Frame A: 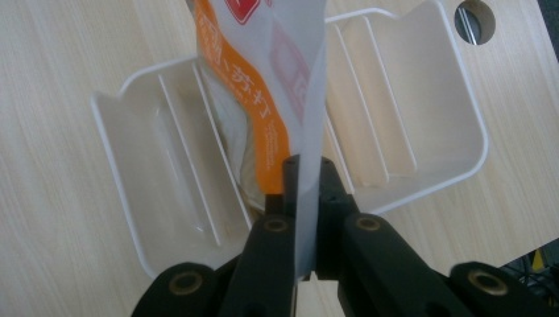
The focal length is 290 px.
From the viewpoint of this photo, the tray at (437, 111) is 21.9 cm away.
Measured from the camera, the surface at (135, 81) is 20.2 cm away.
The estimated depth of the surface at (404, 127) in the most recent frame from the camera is 25.5 cm.
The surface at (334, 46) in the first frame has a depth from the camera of 26.3 cm.
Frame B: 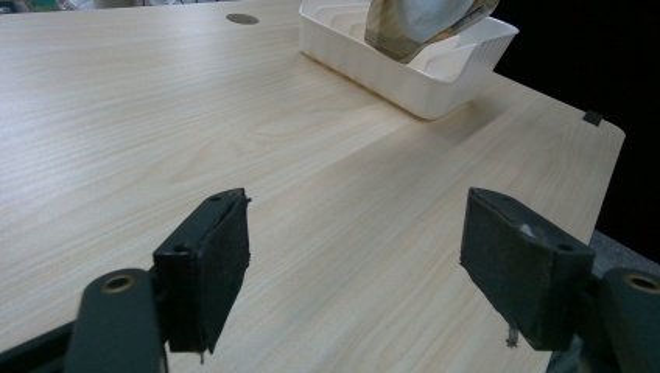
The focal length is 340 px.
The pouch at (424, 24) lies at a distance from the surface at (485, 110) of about 20.1 cm.
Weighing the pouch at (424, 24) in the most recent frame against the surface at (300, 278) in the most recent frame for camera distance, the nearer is the surface at (300, 278) in the most recent frame.
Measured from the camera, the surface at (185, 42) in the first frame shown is 25.6 cm away.
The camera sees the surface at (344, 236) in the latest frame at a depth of 22.8 cm.
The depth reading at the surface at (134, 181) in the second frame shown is 23.0 cm.
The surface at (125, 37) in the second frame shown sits 39.1 cm from the camera.
